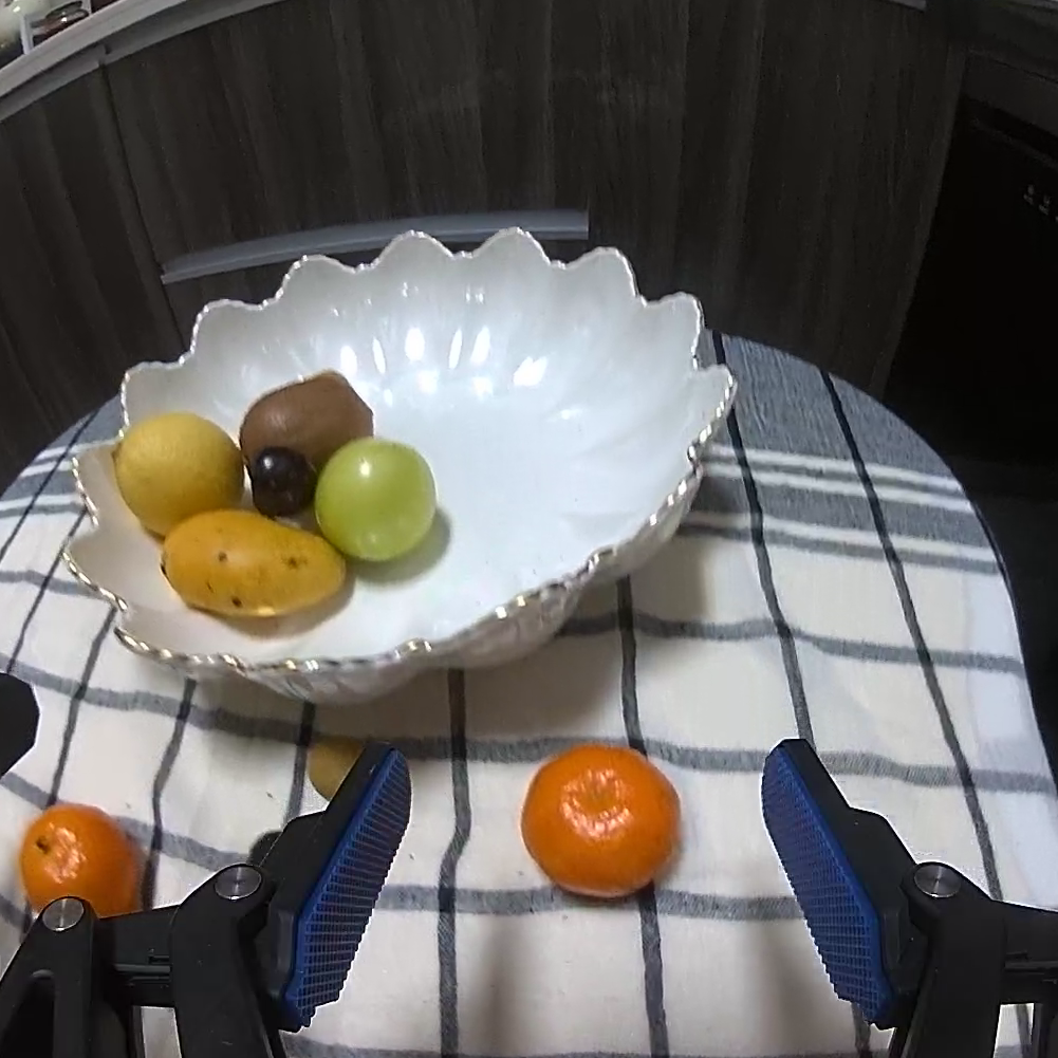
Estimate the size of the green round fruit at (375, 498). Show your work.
Actual size ≈ 4.7 cm
Endpoints: (375, 438), (375, 560)
Size in the image = 560 - 438 = 122 px
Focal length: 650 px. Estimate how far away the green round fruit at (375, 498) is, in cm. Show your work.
Depth = focal length · actual size / size in the image = 650 · 4.7 / 122 = 25.0 cm
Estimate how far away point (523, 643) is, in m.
0.195
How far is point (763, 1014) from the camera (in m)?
0.158
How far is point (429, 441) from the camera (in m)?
0.319
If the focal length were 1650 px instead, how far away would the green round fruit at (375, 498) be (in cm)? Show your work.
Depth = focal length · actual size / size in the image = 1650 · 4.7 / 122 = 63.6 cm
